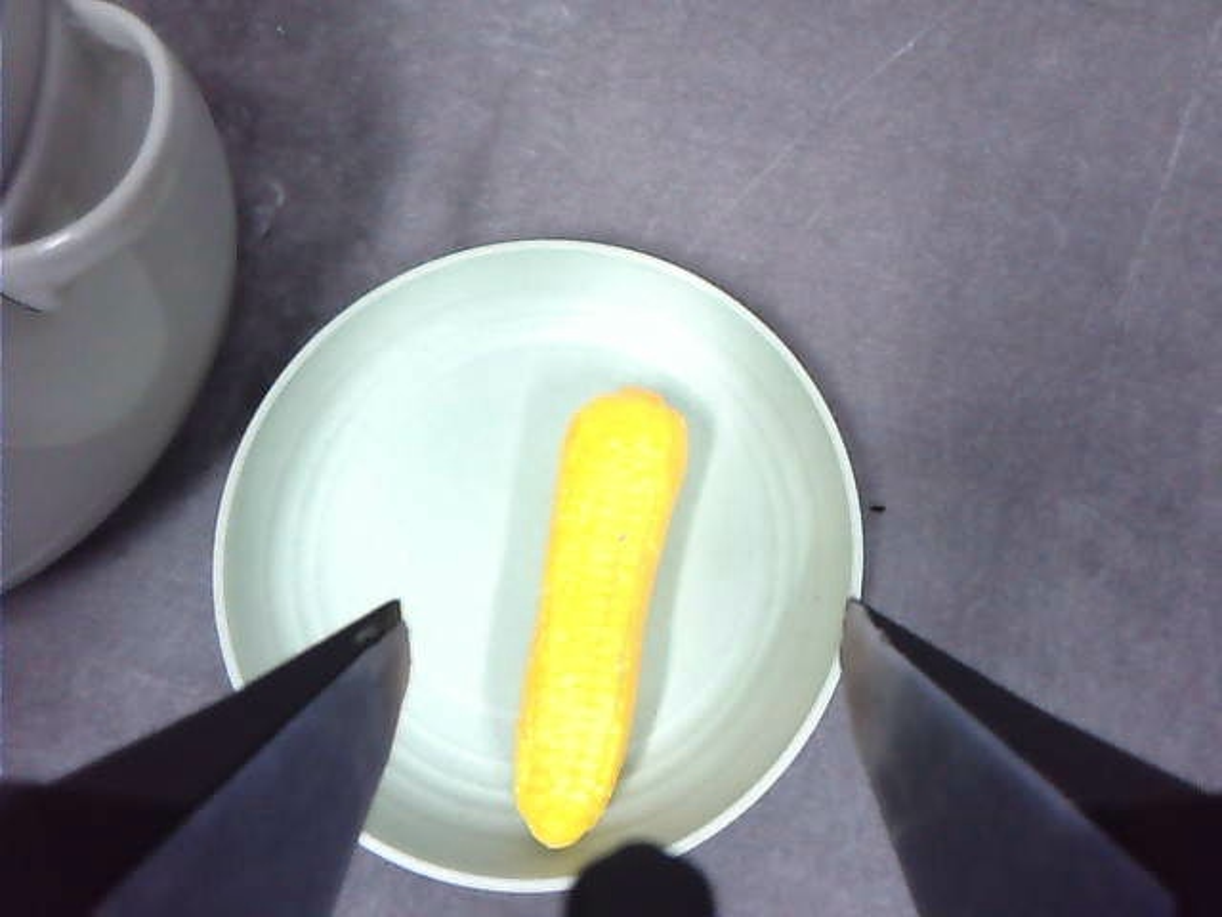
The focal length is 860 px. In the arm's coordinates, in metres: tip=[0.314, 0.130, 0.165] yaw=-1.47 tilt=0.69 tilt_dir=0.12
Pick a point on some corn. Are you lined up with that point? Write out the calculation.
Corn: at (625, 444)
Where the gripper would land, going straight down: (626, 677)
Error right in the picture ≈ -0.001 m
Error up in the picture ≈ 0.067 m
Picture right, in the arm's axes = (cos(yaw), sin(yaw)) = (cos(-1.47), sin(-1.47)) = (0.101, -0.995)
Picture up, in the arm's axes = (-sin(yaw), cos(yaw)) = (0.995, 0.101)
Move = error right · picture right + error up · picture up = -0.001 · (0.101, -0.995) + 0.067 · (0.995, 0.101) = (0.067, 0.008) m
New position = tip + move = (0.314, 0.130) + (0.067, 0.008) = (0.381, 0.138) m
Length of the move = √(0.067² + 0.008²) = 0.067 m
Lined up (within 0.02 m)? 0.067 ≥ 0.02, so no
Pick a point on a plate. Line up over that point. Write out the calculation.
Plate: at (392, 476)
Where the gripper would land, going straight down: (626, 677)
Error right in the picture ≈ -0.081 m
Error up in the picture ≈ 0.067 m
Picture right, in the arm's axes = (cos(yaw), sin(yaw)) = (cos(-1.47), sin(-1.47)) = (0.101, -0.995)
Picture up, in the arm's axes = (-sin(yaw), cos(yaw)) = (0.995, 0.101)
Move = error right · picture right + error up · picture up = -0.081 · (0.101, -0.995) + 0.067 · (0.995, 0.101) = (0.058, 0.087) m
New position = tip + move = (0.314, 0.130) + (0.058, 0.087) = (0.372, 0.217) m
Length of the move = √(0.058² + 0.087²) = 0.105 m
Lined up before moving (within 0.02 m)? 0.105 ≥ 0.02, so no
